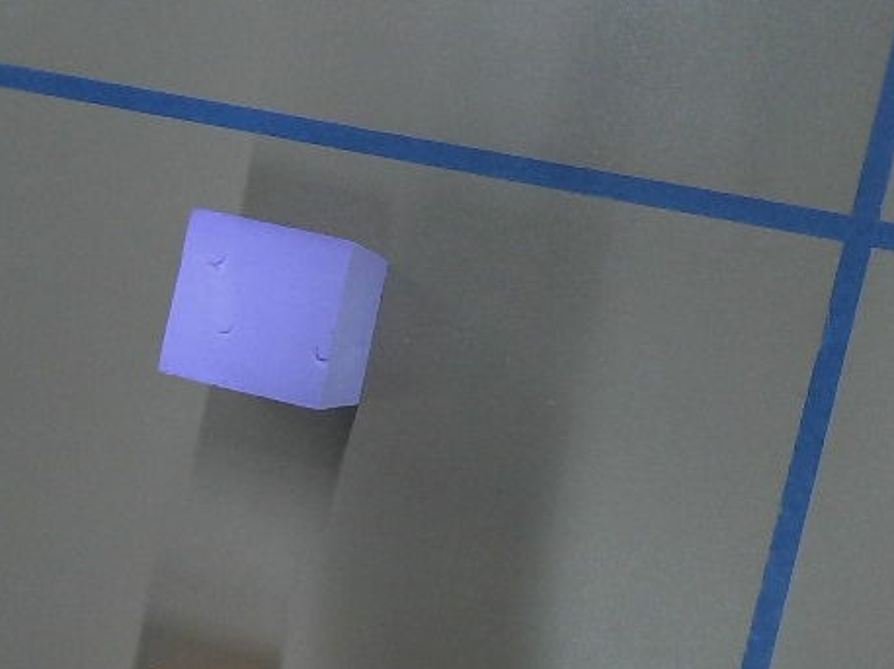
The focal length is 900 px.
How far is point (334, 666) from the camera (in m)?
0.38
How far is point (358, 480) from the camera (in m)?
0.37
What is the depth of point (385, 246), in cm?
37.1
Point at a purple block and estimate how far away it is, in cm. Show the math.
Pixel: (274, 303)
Opposite edges: (256, 394), (291, 228)
Apparent size = sqrt((291 - 256)^2 + (394 - 228)^2) = 170 px
Physical size: about 5.9 cm
Depth = focal length * physical size / apparent size = 900 * 5.9 / 170 = 31.2 cm
